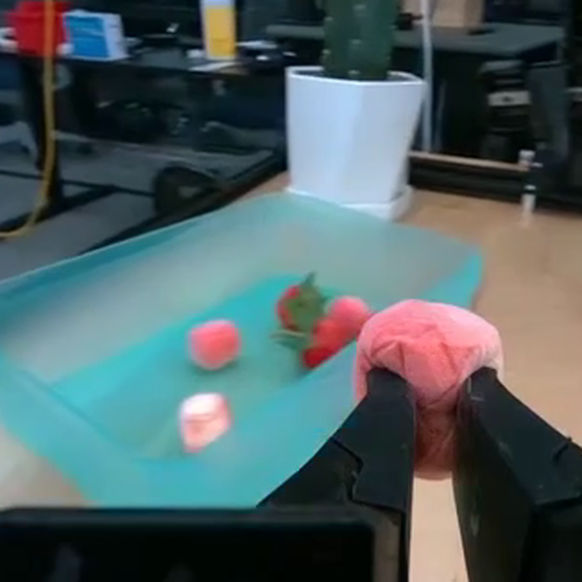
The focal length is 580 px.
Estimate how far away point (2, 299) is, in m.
0.32
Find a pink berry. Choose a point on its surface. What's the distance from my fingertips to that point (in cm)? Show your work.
Where the fingertips would meet: at (429, 399), depth ≈ 11.0 cm
Pink berry: at (213, 337), depth ≈ 35.9 cm
Ahead = object depth − fingertip depth = 35.9 − 11.0 = 24.9 cm
Right of the fingertips ≈ -11.0 cm
Down from the fingertips ≈ 0.6 cm
Straight-line distance = √(ahead² + right² + down²) = √(24.9² + (-11.0)² + 0.6²) = 27.2 cm
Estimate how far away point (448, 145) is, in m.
1.05
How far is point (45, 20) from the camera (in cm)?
204.0
